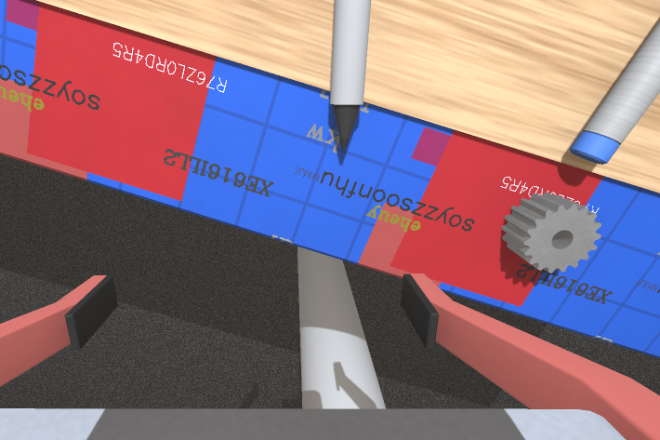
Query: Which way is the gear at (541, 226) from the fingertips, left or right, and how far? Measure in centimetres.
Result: right: 13.1 cm
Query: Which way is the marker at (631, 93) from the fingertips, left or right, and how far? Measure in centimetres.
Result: right: 15.8 cm
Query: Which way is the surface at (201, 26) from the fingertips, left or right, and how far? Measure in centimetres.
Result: left: 3.1 cm
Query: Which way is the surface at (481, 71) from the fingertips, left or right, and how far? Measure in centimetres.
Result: right: 9.8 cm
